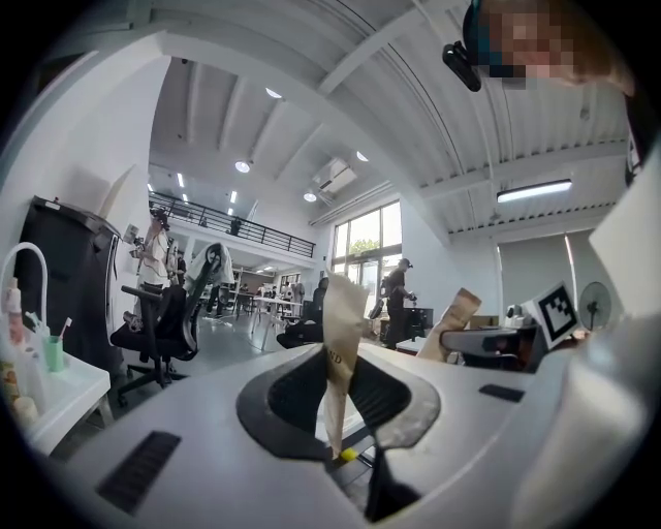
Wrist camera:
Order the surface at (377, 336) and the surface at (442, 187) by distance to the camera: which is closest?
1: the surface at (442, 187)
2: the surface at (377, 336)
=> 1: the surface at (442, 187)
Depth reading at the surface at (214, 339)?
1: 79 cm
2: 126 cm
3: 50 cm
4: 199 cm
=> 4: 199 cm
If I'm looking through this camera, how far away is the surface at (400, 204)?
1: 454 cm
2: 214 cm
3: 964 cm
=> 1: 454 cm
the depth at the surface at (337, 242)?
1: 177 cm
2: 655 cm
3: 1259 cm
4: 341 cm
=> 2: 655 cm
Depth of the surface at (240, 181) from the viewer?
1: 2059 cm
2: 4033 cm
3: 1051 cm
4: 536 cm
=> 4: 536 cm
